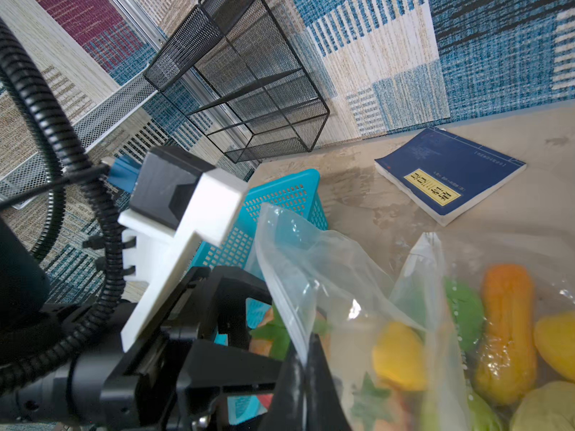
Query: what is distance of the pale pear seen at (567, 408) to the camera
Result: About 0.147m.
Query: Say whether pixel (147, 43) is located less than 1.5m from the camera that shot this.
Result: Yes.
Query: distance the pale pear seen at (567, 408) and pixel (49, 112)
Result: About 0.324m.
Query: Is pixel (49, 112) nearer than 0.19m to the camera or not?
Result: Yes.
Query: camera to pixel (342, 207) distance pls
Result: About 0.480m.
